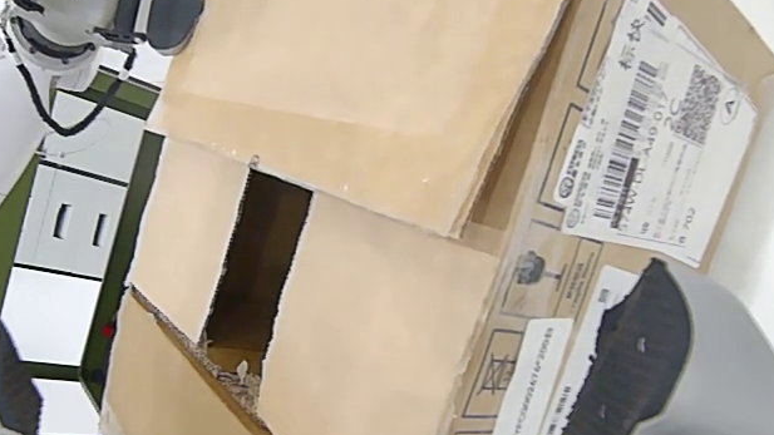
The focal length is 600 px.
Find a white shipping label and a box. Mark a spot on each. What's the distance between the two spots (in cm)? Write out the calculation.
White shipping label: at (665, 128), depth ≈ 22.0 cm
Box: at (435, 142), depth ≈ 20.4 cm
Gap in the image plane ≈ 9.2 cm
Depth gap = 22.0 − 20.4 = 1.6 cm
Distance = √(gap in the image plane² + depth gap²) = √(9.2² + 1.6²) = 9.3 cm
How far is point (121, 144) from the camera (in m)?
1.892
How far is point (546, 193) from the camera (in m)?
0.192
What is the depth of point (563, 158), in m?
0.191
